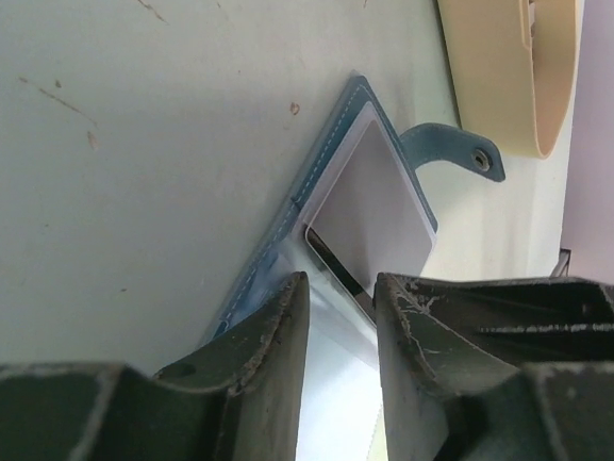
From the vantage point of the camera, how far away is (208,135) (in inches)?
4.80

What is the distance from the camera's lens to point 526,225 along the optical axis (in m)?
0.416

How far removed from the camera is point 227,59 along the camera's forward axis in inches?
4.84

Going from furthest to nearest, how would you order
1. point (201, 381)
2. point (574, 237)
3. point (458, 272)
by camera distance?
1. point (574, 237)
2. point (458, 272)
3. point (201, 381)

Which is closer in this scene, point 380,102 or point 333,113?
point 333,113

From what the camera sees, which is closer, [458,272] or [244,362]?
[244,362]

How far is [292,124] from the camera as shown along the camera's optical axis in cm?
14.6

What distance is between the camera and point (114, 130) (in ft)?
0.338

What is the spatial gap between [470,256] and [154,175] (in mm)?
243

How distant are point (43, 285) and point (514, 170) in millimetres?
348

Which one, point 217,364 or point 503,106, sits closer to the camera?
point 217,364

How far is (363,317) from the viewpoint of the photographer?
0.193m

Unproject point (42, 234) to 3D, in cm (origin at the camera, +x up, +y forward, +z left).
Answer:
(-0.1, 9.5, 5.2)

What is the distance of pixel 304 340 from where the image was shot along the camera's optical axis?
136 mm

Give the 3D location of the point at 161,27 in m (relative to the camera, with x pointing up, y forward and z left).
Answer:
(0.047, 0.108, 0.033)

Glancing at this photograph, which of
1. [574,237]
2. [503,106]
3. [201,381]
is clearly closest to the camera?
[201,381]

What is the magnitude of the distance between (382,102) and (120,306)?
0.126 m

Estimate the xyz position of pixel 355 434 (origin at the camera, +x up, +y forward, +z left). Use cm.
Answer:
(-9.4, 21.0, -2.3)

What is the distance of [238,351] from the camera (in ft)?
0.278

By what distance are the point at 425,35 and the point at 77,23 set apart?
0.158 metres

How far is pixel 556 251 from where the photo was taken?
1.859 feet

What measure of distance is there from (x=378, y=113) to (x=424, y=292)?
72mm

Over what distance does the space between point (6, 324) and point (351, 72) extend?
0.129 meters
